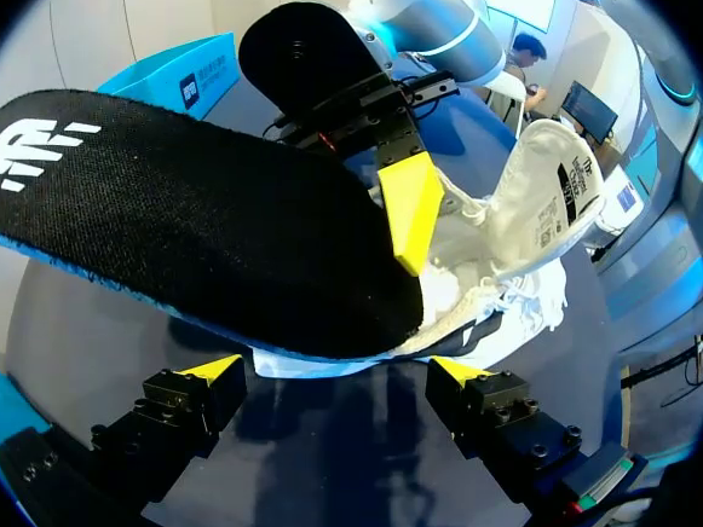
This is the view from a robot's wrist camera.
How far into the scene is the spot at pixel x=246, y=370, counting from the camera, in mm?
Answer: 170mm
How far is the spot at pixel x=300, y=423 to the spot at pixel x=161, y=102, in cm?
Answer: 40.6cm
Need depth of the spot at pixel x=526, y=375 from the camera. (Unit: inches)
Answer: 7.2in
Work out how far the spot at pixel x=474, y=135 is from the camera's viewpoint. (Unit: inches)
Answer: 15.5in
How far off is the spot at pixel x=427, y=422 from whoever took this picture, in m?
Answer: 0.162m
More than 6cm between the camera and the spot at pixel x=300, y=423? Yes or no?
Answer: yes
